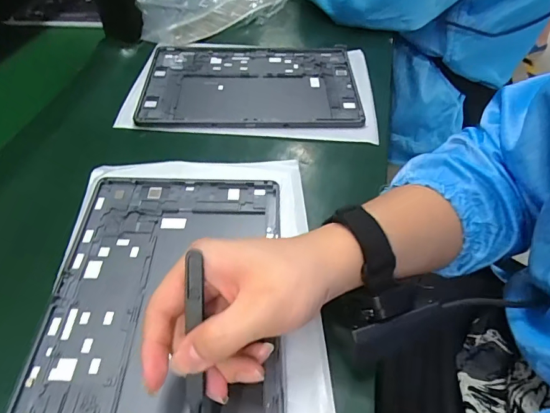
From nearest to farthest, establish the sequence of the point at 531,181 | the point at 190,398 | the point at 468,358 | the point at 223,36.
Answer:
the point at 190,398 → the point at 531,181 → the point at 468,358 → the point at 223,36

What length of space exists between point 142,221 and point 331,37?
1.435 ft

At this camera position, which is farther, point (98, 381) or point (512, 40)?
point (512, 40)

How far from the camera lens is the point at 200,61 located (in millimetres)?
552

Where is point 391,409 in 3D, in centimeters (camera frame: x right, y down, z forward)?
(10.6, 18.5, 37.7)

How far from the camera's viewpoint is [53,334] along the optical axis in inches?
11.39

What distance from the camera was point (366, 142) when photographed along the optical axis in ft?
1.455

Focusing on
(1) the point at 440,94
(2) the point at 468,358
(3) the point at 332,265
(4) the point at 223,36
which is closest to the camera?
(3) the point at 332,265

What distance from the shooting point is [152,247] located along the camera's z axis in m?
0.343

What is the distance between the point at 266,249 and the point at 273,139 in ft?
0.738

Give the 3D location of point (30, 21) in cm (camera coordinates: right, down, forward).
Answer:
(-39.7, -30.0, 67.1)

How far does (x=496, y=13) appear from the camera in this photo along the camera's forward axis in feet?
2.137

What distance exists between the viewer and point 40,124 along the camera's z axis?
521 mm

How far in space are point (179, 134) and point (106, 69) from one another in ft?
0.664

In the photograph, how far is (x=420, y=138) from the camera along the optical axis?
0.823m

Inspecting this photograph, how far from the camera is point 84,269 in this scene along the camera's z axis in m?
0.326

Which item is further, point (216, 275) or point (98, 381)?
point (98, 381)

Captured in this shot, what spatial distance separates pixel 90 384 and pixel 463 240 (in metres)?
0.279

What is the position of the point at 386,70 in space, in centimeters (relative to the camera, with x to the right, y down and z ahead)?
(15.8, -19.3, 58.7)

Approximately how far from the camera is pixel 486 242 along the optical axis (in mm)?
317

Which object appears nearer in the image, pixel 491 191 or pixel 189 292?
pixel 189 292

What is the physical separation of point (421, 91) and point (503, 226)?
1.638ft

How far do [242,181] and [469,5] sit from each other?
0.526m
